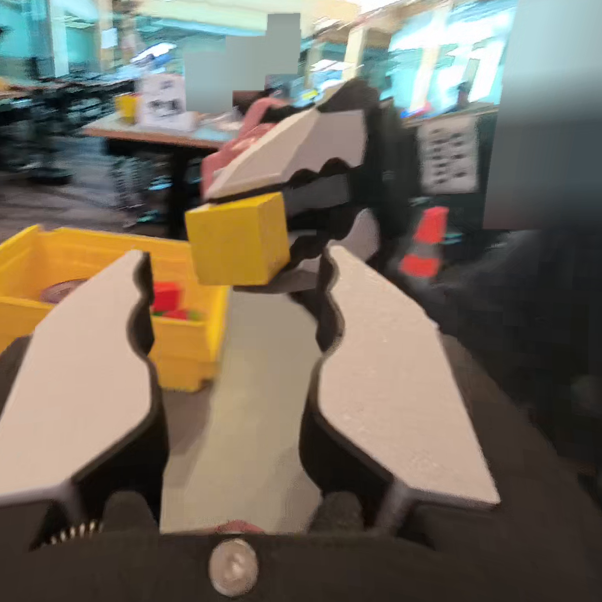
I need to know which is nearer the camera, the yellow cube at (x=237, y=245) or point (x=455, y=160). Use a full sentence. Measured from the camera, the closer of the yellow cube at (x=237, y=245) and point (x=455, y=160) is the yellow cube at (x=237, y=245).
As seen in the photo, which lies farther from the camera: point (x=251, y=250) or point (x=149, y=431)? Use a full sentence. Seen from the camera, of point (x=251, y=250) and point (x=149, y=431) the further one is point (x=251, y=250).
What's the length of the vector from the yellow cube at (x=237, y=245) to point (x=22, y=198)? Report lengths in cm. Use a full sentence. The segment joining the yellow cube at (x=237, y=245) and point (x=22, y=198) has a length of 360.5 centimeters.
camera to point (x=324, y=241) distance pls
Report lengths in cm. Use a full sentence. The estimated depth of point (x=324, y=241) from the camera is 17.2 centimeters.
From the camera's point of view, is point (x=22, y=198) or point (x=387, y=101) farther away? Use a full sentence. Between point (x=22, y=198) and point (x=387, y=101), the one that lies farther from the camera is point (x=22, y=198).
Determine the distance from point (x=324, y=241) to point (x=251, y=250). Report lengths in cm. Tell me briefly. Point (x=324, y=241) and point (x=251, y=250) sit about 5.4 centimeters from each other.
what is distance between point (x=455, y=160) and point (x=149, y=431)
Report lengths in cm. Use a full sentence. Measured in 3D, the distance from point (x=455, y=160) to point (x=149, y=431) is 22.1 centimeters.
